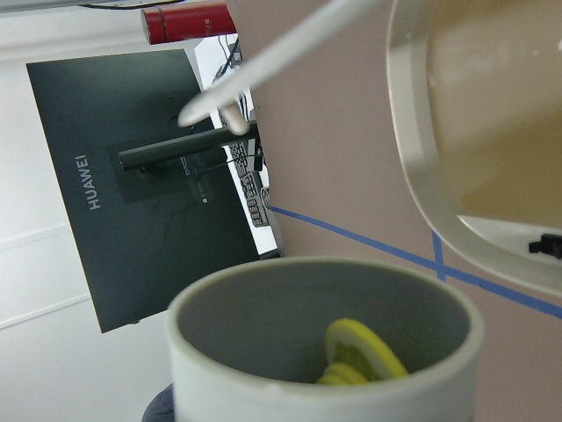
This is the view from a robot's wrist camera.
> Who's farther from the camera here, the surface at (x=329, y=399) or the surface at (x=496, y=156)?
The surface at (x=496, y=156) is further away.
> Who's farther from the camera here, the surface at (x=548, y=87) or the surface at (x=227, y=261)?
The surface at (x=227, y=261) is further away.
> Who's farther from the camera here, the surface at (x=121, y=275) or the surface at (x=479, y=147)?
The surface at (x=121, y=275) is further away.
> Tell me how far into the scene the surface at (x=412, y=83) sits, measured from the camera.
Close to 6.9 in.
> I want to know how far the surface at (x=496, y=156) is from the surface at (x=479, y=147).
0.4 in
